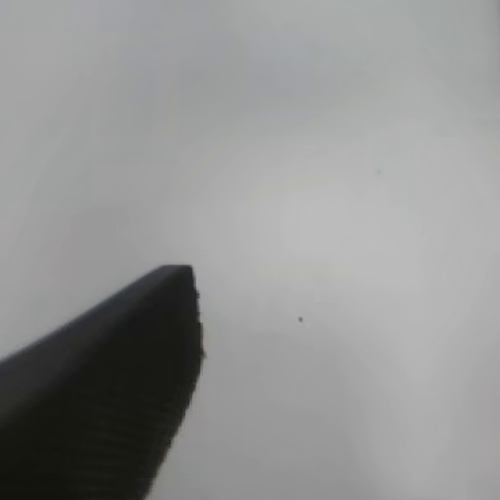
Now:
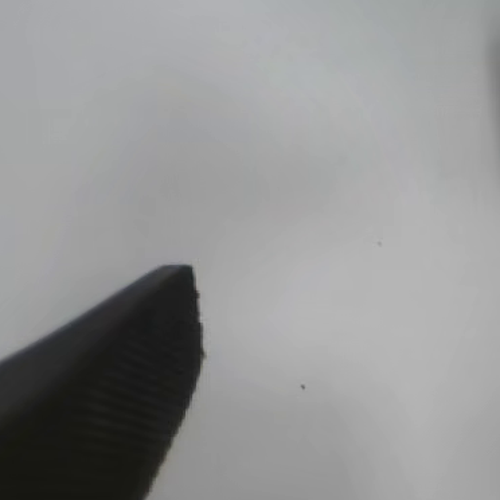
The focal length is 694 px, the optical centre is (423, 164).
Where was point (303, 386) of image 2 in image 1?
[297, 319]
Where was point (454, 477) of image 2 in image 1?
[452, 413]
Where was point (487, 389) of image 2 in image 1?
[487, 323]
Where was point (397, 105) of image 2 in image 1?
[395, 12]
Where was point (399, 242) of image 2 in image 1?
[397, 167]
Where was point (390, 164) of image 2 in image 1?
[387, 80]
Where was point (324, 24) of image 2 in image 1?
out of view
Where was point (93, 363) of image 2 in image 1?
on the gripper
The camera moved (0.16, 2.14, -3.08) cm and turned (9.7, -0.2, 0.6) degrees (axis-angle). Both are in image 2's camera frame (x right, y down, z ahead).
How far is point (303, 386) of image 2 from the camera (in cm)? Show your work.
Match in image 1: (297, 319)
Lens distortion: small
Without the rotation = (297, 319) rotated by (-9.7, 0.2, -0.6) degrees = (295, 450)
Disparity in y = 450 - 386 = 64 px
Pixels from centre = 450 - 164 = 286 px
Depth = (focal length × move down - pixels from centre × move ahead) / disparity = (694 × 2.14 - 286 × (-3.08)) / 64 = (1485.16 - (-880.88)) / 64 = 2366.04 / 64 = 37.0 cm
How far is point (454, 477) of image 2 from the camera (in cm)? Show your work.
Match in image 1: (452, 413)
Lens distortion: small
Without the rotation = (452, 413) rotated by (-9.7, 0.2, -0.6) degrees = (460, 555)
Disparity in y = 555 - 477 = 78 px
Pixels from centre = 555 - 164 = 391 px
Depth = (focal length × move down - pixels from centre × move ahead) / disparity = (694 × 2.14 - 391 × (-3.08)) / 78 = (1485.16 - (-1204.28)) / 78 = 2689.44 / 78 = 34.5 cm
